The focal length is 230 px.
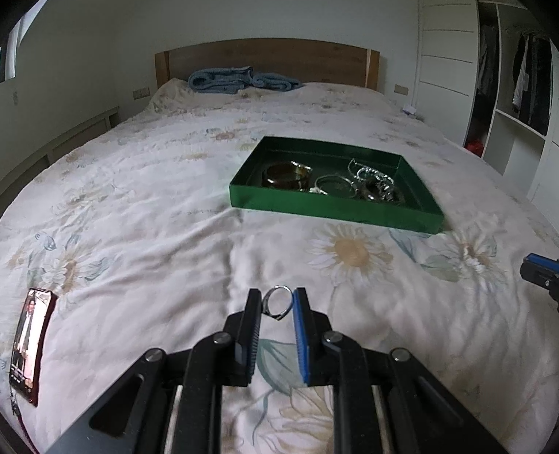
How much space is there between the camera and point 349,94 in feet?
4.117

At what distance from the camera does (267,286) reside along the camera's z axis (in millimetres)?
200

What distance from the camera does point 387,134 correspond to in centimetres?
64.8

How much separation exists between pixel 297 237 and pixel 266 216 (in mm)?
53

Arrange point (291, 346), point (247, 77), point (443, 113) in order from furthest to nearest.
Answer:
point (443, 113)
point (247, 77)
point (291, 346)

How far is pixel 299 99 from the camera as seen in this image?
116.3 cm

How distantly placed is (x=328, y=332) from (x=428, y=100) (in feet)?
7.592

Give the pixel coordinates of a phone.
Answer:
[29, 344]

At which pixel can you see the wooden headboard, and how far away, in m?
(273, 59), 1.372 m

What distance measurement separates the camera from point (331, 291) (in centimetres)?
19.5

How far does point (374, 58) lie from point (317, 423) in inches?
85.47

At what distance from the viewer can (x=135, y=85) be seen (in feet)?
4.449

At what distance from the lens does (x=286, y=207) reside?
281 millimetres

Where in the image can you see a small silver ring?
[269,304]

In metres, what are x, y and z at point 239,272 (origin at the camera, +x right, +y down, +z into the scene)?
(-0.039, 0.044, 0.212)

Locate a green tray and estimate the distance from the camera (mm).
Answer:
(244, 198), 284 mm

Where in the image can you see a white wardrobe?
(514, 99)

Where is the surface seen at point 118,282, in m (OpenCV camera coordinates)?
(-0.172, 0.058, 0.189)

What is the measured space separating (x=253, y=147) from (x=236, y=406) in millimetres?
466

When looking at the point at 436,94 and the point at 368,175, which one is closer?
the point at 368,175

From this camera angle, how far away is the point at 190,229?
0.840 ft

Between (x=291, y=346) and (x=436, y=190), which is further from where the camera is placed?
(x=436, y=190)
